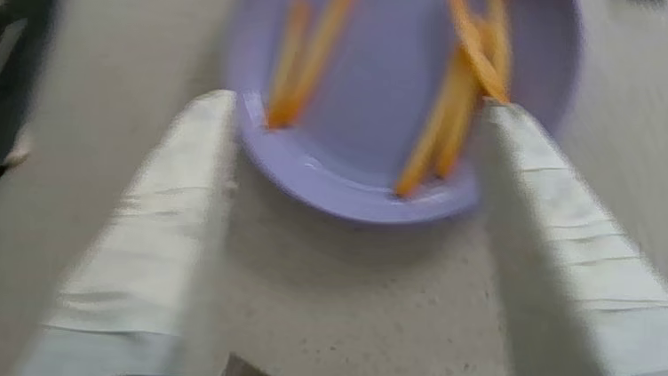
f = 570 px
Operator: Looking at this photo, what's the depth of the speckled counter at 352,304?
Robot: Roughly 32.7 cm from the viewpoint.
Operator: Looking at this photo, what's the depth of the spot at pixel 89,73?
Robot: Roughly 37.8 cm from the viewpoint.
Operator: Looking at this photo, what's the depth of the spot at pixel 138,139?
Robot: Roughly 36.4 cm from the viewpoint.
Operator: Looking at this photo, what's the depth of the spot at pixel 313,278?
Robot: Roughly 33.2 cm from the viewpoint.
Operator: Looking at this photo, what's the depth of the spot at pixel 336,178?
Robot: Roughly 32.9 cm from the viewpoint.
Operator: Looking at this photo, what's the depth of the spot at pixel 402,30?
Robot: Roughly 33.0 cm from the viewpoint.
